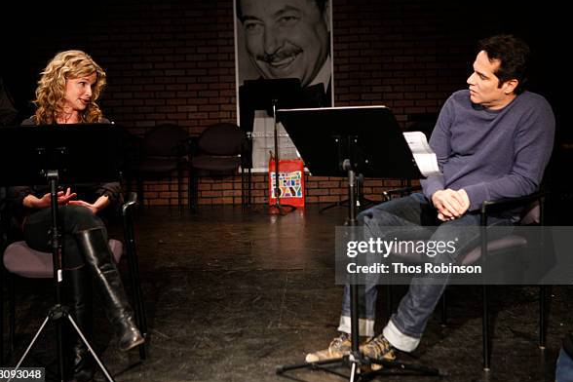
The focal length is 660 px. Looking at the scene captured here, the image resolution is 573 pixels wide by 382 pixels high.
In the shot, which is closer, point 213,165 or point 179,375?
point 179,375

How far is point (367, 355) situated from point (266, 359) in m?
0.42

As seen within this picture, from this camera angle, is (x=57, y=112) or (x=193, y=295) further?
(x=193, y=295)

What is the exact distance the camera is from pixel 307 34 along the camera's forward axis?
23.3 ft

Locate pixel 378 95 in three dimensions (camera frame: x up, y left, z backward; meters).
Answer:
(1.05, -1.01, -7.23)

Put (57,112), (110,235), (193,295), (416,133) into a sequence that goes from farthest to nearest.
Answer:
(110,235), (193,295), (57,112), (416,133)

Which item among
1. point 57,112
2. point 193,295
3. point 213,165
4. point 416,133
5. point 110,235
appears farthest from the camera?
point 213,165

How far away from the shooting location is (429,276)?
2.43 meters

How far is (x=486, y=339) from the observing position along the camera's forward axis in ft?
8.15

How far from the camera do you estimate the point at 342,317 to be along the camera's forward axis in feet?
8.37

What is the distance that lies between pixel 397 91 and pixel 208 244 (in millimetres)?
3291

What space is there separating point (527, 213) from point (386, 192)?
596 mm

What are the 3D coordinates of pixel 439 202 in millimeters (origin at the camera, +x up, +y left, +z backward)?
(-45, -606, -2632)

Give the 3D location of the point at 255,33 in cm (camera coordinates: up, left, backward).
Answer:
(170, 33, -712)

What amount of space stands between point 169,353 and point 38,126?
3.48ft

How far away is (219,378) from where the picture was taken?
96.3 inches

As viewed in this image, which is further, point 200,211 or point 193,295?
point 200,211

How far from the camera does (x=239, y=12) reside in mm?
7127

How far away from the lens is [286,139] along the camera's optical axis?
23.6ft

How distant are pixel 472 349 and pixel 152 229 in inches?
138

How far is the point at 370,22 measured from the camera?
715 cm

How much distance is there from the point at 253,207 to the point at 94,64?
4.20 m

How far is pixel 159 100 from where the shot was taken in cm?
725
